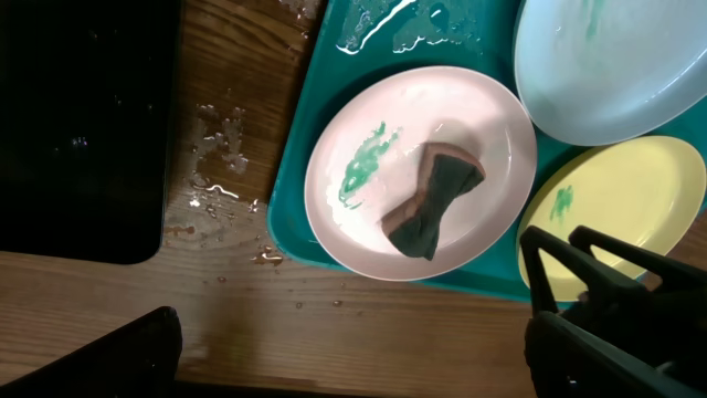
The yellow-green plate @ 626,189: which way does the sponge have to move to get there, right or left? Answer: right
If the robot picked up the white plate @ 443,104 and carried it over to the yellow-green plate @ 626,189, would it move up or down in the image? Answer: down
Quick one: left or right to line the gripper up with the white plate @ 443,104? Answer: right
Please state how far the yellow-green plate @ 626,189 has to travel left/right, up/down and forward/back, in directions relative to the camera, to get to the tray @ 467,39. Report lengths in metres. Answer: left: 0.184, up: 0.102, back: 0.094
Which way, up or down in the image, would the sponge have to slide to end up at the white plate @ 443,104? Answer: up
